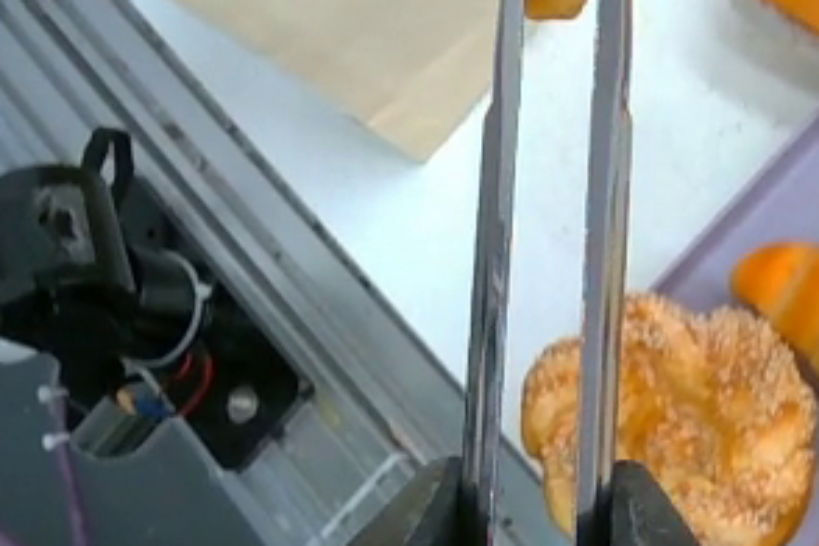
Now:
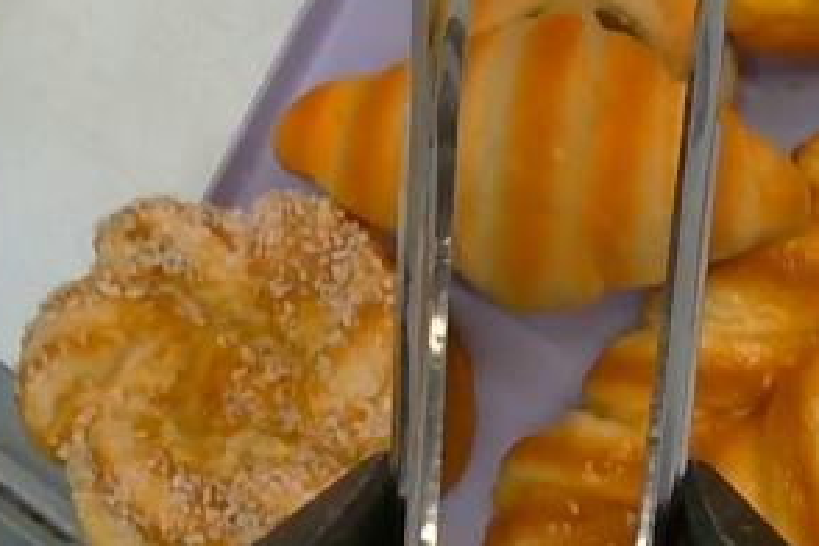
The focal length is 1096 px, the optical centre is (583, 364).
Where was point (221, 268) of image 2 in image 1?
[687, 353]
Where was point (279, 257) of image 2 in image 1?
[731, 355]
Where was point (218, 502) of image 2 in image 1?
hidden
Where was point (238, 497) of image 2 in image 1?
hidden
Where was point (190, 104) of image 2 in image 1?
[643, 224]
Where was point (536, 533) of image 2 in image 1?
out of view
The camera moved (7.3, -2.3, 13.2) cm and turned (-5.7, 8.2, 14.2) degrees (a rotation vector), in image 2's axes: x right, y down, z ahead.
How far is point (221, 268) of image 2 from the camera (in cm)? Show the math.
In image 1: (687, 353)
Lens distortion: small
With the camera's turn undone = (687, 353) rotated by (5.7, -8.2, -14.2) degrees = (512, 239)
Shift in x = 512 - 221 = 291 px
Pixels from centre = 512 - 583 = -71 px
Depth = (focal length * move right - pixels from centre * move ahead) / shift = (1096 * 7.3 - (-71) * 13.2) / 291 = (8000.8 - (-937.2)) / 291 = 8938 / 291 = 30.7 cm
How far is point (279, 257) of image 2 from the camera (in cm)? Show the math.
In image 1: (731, 355)
Lens distortion: small
With the camera's turn undone = (731, 355) rotated by (5.7, -8.2, -14.2) degrees = (555, 230)
Shift in x = 555 - 279 = 276 px
Pixels from centre = 555 - 583 = -28 px
Depth = (focal length * move right - pixels from centre * move ahead) / shift = (1096 * 7.3 - (-28) * 13.2) / 276 = (8000.8 - (-369.6)) / 276 = 8370.4 / 276 = 30.3 cm
